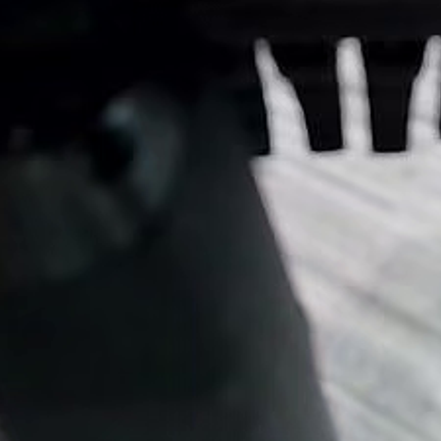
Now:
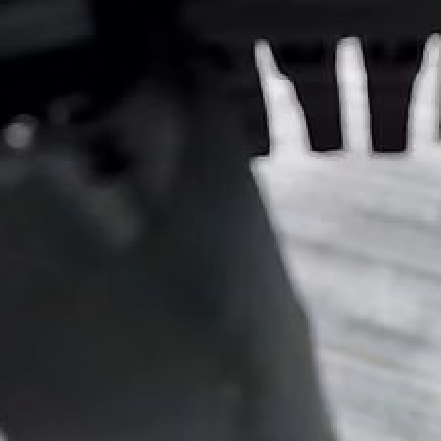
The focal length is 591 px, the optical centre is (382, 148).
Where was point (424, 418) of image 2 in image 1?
out of view
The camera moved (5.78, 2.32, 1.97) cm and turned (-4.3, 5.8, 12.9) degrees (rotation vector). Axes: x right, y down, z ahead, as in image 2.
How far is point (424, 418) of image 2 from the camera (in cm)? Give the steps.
Match in image 1: out of view, so can't triangulate
Estimated depth ≈ 47.8 cm
